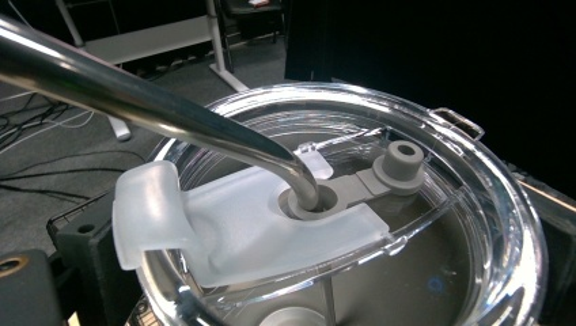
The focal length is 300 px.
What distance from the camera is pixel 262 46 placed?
247.2cm

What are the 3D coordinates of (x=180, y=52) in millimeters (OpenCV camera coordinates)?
(-802, -825, 2180)

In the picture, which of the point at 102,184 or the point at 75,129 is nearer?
the point at 102,184

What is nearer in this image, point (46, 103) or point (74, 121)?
point (74, 121)

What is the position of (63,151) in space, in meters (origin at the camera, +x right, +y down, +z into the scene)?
(-1.183, -0.063, 1.538)

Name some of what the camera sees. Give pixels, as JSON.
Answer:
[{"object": "bent steel straw", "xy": [163, 110]}]

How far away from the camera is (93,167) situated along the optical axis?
1.444 m

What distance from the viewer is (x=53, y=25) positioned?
5.057 ft

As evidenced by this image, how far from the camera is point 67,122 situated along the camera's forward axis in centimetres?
172.7

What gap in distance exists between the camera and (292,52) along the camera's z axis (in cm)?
155.0

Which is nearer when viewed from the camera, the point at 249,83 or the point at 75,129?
the point at 75,129

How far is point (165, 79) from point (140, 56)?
312 mm

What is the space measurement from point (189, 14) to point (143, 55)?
0.410 meters

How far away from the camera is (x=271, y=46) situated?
2.470 metres

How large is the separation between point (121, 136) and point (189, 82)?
0.675 metres

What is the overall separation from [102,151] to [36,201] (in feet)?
1.199

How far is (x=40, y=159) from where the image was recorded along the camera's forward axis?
1.492m

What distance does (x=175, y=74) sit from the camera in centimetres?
215.8
